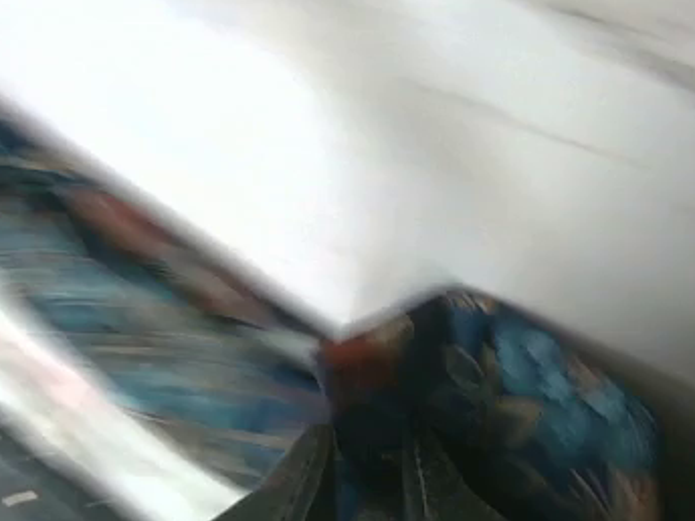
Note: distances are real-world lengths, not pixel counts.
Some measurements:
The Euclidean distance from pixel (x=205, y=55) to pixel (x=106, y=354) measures 0.09 metres.
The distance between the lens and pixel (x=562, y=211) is 0.10 metres.
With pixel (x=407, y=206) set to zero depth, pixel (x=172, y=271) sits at 0.05 metres.
